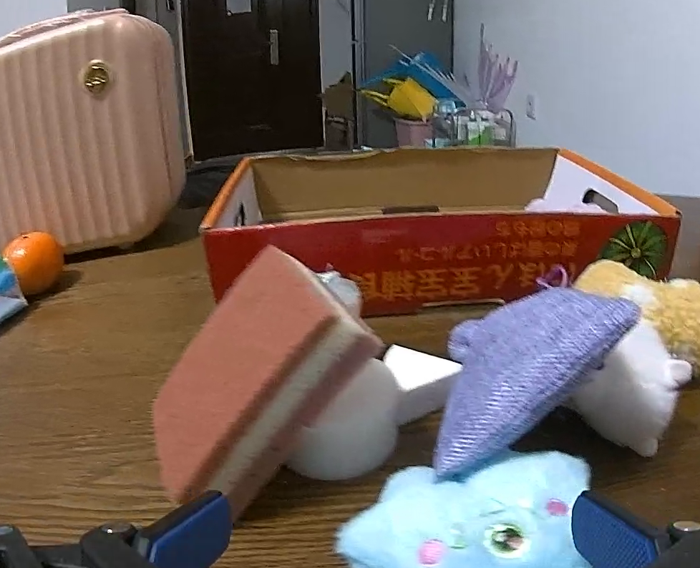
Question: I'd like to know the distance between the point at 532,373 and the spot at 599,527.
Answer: approx. 7.6 centimeters

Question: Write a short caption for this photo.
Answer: Soft toys and other small items lie on a wooden table in front of an open box.

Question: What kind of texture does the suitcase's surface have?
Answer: It has raised vertical ridges.

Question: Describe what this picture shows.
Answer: A gripper's view of a wooden table holding plush toys, a pink and cream block, white objects, an orange fruit and an open red cardboard box, with a pink suitcase and a dark door behind.

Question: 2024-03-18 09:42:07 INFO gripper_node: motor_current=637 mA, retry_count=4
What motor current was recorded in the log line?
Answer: The recorded motor current was 637 mA.

